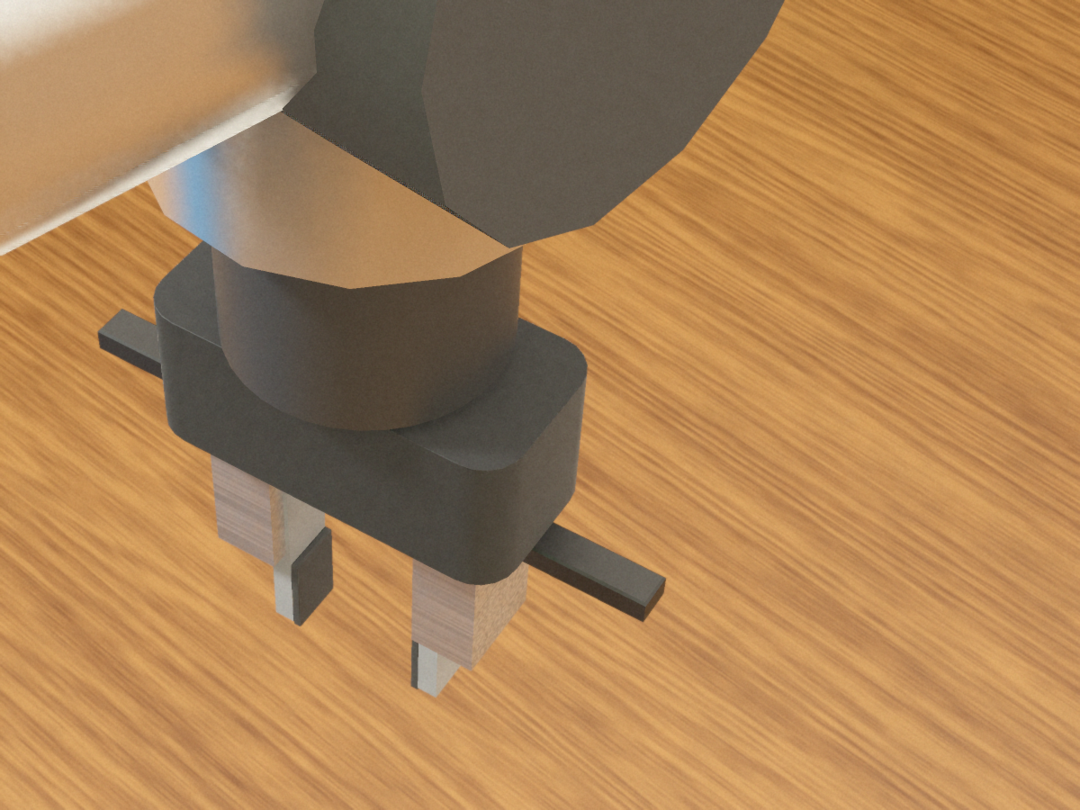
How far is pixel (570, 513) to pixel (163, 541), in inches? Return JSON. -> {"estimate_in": 12.9}
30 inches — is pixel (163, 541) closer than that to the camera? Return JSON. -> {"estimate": false}
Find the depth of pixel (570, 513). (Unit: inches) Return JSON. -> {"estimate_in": 68.0}
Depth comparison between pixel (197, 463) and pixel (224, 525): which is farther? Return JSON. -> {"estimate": "pixel (197, 463)"}
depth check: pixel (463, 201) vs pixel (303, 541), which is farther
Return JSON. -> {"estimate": "pixel (303, 541)"}
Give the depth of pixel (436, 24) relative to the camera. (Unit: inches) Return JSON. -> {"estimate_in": 10.1}
